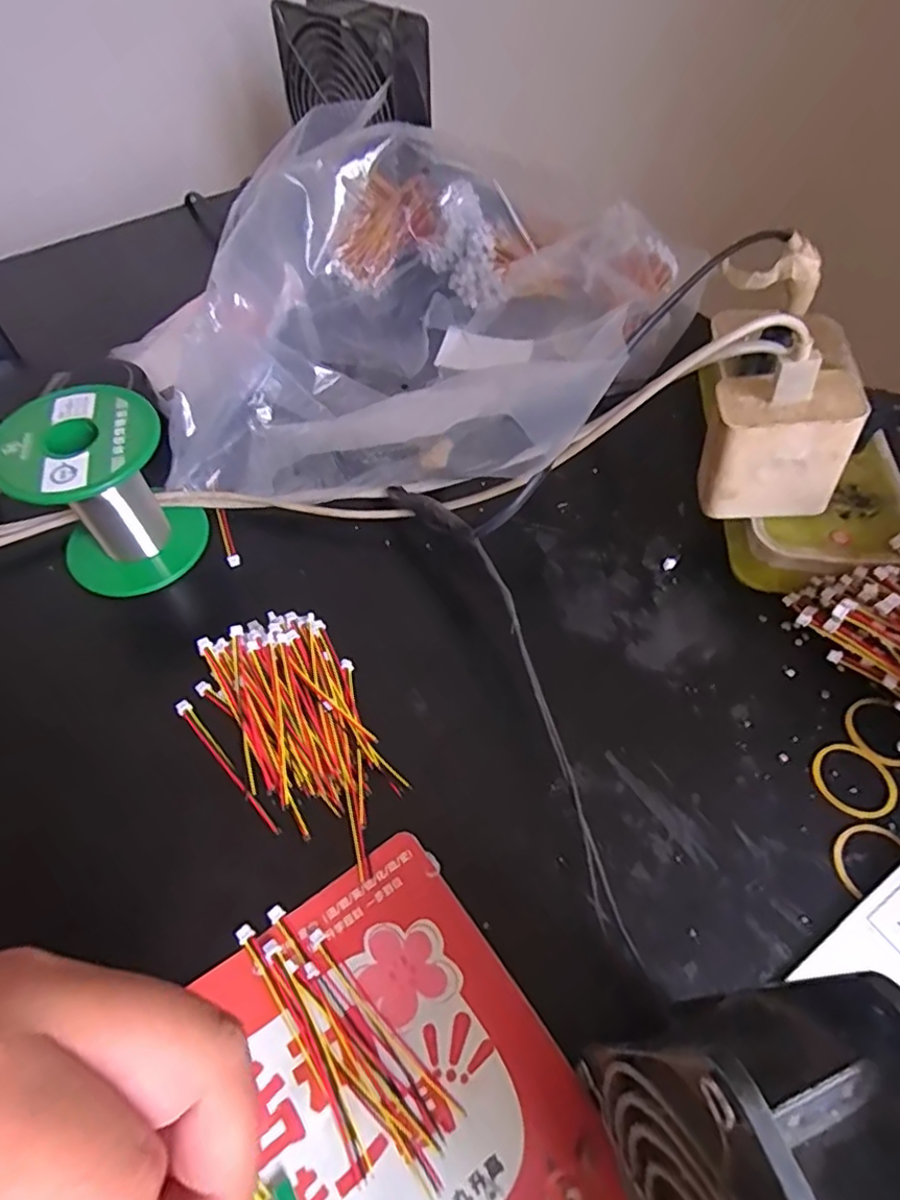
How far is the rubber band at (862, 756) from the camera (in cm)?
25.1
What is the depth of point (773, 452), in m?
0.257
